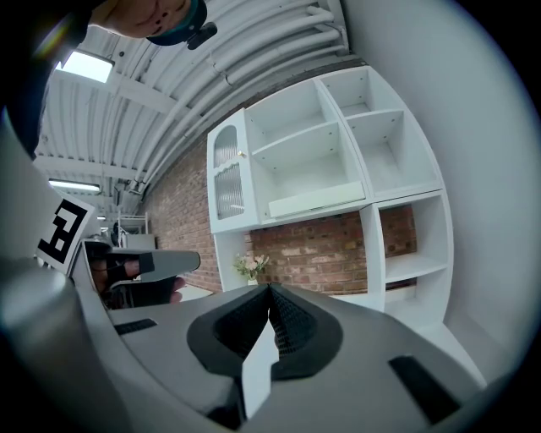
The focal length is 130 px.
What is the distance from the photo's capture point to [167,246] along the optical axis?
1656 mm

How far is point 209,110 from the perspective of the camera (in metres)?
1.086

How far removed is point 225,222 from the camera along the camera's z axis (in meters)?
0.578

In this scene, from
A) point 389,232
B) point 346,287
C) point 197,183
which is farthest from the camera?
point 197,183

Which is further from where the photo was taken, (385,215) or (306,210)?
(385,215)

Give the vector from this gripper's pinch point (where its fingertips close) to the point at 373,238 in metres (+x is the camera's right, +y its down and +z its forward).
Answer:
(0.372, 0.026, 0.273)

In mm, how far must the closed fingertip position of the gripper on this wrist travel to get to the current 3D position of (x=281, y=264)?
728

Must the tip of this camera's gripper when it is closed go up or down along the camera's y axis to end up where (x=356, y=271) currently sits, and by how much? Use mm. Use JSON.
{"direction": "down", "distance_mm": 243}

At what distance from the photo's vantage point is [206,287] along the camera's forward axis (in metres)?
1.150

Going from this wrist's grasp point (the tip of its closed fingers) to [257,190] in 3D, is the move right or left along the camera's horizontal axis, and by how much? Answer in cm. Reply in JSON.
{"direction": "left", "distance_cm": 5.1}

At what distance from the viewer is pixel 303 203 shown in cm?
41.6

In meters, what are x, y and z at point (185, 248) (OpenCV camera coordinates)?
(-1.044, 0.395, 1.365)

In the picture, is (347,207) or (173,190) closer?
(347,207)

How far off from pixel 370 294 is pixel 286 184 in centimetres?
70.8

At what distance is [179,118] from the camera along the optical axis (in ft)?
3.777

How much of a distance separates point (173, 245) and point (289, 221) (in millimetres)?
1823

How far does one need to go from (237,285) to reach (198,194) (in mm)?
1059

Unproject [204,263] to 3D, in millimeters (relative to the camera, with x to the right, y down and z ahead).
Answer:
(-670, 483, 1168)

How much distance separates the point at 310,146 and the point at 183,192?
1588 mm

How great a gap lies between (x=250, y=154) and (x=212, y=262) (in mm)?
1032

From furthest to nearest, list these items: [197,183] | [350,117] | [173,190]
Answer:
[173,190] → [197,183] → [350,117]

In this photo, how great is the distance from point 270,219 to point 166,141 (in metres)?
1.917

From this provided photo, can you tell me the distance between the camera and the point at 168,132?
1211 millimetres

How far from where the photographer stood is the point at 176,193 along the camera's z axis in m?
1.562

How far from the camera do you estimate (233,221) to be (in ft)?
1.809

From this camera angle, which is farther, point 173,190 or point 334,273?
point 173,190

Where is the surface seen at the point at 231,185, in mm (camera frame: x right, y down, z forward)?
(-189, -145, 582)
